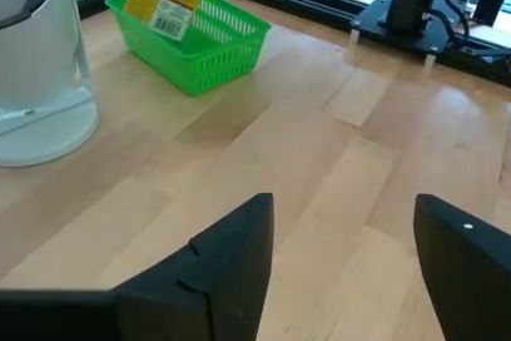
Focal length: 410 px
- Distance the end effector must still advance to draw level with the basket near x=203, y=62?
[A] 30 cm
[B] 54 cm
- A
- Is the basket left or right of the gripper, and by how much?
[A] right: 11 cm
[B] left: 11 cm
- B
